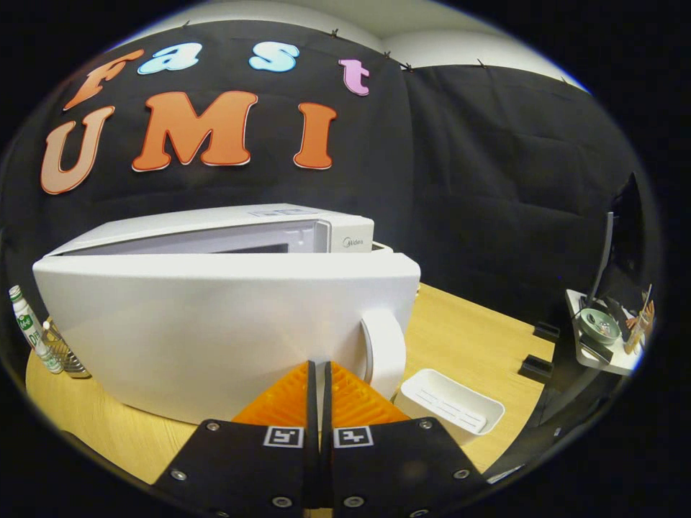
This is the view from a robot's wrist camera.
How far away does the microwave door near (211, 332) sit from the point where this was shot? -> Approximately 11.5 centimeters.
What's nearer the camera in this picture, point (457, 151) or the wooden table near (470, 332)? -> The wooden table near (470, 332).
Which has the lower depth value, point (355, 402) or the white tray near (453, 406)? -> Point (355, 402).
